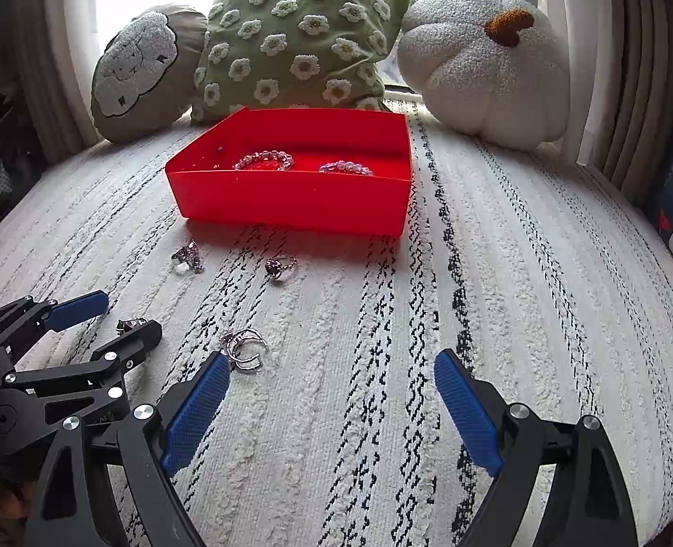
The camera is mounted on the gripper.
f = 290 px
Quick one: depth of the spot at <329, 223>? No need to be exact. 0.22 metres.
If I'm looking through this camera, how far away is the spot at <334, 490>? No need to be exact. 0.10 metres.
What is the distance between the spot at <474, 320> and the spot at <309, 360>, measured point to point? No need to be exact. 0.11 metres.
Work out which of the spot at <309, 360> and the spot at <148, 82> is closer to the camera. The spot at <309, 360>.
Estimate the true distance between the spot at <148, 82> and the spot at <334, 490>. No need to be exact. 0.67 metres.
Which is the closer of the two, the spot at <457, 100> or the spot at <253, 274>? The spot at <253, 274>.
